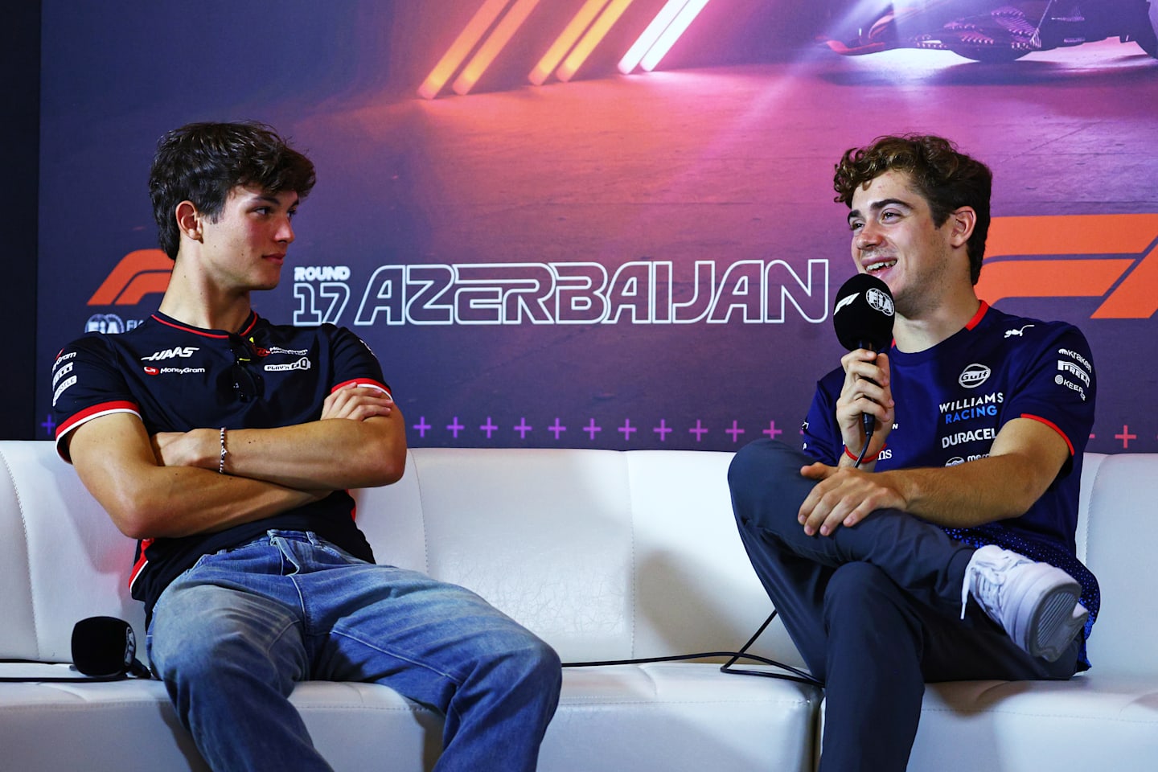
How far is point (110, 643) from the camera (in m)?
3.90
